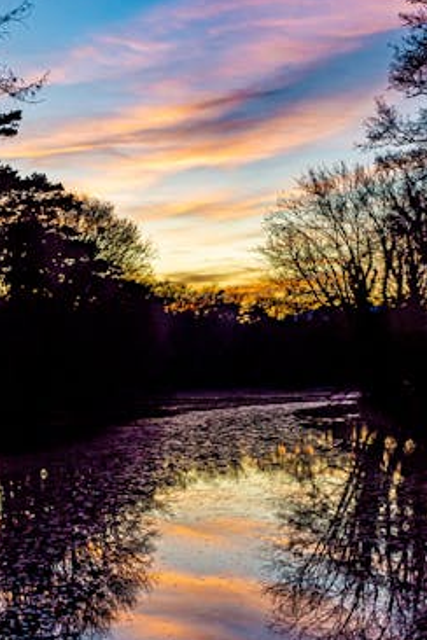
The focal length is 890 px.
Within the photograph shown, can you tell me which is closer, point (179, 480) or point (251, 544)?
point (251, 544)

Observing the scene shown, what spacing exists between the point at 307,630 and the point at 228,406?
4002cm

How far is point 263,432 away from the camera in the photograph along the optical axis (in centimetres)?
3019

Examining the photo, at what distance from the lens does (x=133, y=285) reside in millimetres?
60136

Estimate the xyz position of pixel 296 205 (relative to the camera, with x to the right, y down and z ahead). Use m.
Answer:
(5.84, -8.04, 61.91)

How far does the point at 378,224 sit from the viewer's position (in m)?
55.7

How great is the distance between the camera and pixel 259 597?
9077 millimetres

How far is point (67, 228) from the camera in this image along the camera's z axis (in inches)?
2108

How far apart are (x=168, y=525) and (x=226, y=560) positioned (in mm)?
2497

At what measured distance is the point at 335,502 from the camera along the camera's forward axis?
1489cm

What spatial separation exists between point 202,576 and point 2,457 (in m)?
13.7

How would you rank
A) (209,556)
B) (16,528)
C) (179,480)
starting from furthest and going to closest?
(179,480), (16,528), (209,556)

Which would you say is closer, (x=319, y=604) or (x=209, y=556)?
(x=319, y=604)

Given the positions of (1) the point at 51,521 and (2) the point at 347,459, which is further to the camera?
(2) the point at 347,459

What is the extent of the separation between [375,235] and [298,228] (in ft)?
20.8

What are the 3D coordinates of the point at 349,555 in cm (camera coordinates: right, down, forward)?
(162, 279, 1067)

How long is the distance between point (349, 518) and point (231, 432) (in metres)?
17.3

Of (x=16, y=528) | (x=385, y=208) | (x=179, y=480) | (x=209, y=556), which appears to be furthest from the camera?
(x=385, y=208)

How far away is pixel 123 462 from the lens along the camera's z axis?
21.5 metres

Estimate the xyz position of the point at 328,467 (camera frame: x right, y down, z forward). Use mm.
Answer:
(2558, 3274, 19883)

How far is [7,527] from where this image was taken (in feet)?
43.7

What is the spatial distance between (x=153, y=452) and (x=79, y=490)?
284 inches

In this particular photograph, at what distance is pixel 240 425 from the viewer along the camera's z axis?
1327 inches
